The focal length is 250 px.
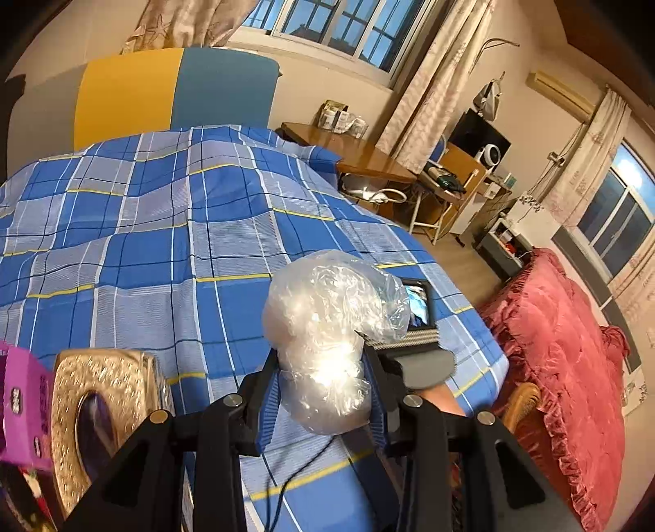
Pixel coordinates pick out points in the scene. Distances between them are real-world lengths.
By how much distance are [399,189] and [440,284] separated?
707mm

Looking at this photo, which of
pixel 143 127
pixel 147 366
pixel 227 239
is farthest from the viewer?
pixel 143 127

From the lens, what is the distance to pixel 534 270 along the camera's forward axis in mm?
1180

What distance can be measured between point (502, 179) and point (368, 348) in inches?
113.63

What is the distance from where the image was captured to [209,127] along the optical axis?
2.117 feet

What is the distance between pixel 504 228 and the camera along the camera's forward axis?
79.08 inches

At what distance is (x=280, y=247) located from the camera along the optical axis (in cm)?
46.8

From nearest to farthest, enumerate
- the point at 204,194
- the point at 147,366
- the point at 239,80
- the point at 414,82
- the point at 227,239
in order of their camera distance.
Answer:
the point at 147,366
the point at 227,239
the point at 204,194
the point at 239,80
the point at 414,82

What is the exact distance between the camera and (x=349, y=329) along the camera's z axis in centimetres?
10.7

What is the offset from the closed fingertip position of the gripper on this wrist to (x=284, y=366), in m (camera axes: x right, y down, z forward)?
(-0.016, 0.000, -0.027)

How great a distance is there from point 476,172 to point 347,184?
1.31m

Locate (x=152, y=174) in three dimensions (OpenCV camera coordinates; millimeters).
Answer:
(-434, -286, 495)

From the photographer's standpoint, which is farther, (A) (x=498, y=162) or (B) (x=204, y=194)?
(A) (x=498, y=162)

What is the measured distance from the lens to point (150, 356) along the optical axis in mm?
177

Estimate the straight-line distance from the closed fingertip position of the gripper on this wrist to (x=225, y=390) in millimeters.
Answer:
201

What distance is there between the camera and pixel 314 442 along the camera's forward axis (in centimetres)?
26.0

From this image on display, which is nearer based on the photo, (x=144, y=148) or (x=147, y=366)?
(x=147, y=366)

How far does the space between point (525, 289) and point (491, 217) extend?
1.80 meters

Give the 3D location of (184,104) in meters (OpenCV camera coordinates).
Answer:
(-0.460, -0.608, 0.587)

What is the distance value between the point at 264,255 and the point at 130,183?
0.43m

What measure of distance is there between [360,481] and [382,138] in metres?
1.62

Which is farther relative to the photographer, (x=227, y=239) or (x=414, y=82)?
(x=414, y=82)

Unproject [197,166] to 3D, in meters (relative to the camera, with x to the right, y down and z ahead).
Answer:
(-0.297, -0.285, 0.499)

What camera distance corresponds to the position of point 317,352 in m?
0.10

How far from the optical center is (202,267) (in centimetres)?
37.4

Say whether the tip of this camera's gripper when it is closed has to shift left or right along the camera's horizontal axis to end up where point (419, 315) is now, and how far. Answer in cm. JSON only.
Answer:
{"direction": "right", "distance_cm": 10.5}

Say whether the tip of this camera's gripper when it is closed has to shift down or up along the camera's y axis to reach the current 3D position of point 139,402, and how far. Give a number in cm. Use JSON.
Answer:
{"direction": "down", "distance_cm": 5.5}
